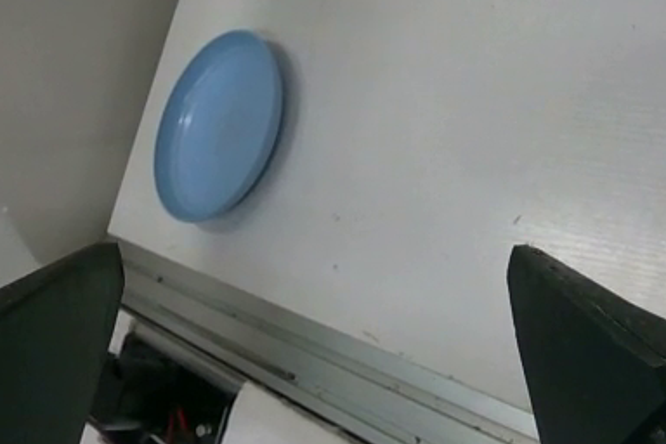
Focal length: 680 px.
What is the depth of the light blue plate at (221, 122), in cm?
67.3
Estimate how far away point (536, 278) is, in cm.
12.8
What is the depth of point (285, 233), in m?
0.58
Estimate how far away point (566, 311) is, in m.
0.11
